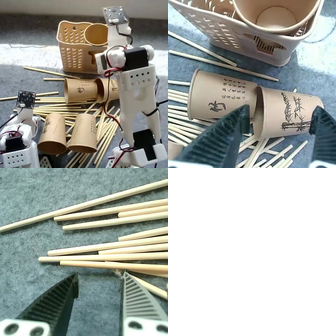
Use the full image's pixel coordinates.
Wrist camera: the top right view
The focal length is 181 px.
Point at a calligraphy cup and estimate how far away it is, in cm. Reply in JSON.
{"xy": [222, 95], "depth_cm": 23.6}
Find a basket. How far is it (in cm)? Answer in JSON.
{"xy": [200, 3], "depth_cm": 24.1}
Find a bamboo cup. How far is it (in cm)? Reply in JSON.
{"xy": [289, 111], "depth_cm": 22.7}
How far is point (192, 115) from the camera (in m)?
0.234
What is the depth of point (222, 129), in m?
0.100
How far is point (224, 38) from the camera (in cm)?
24.3
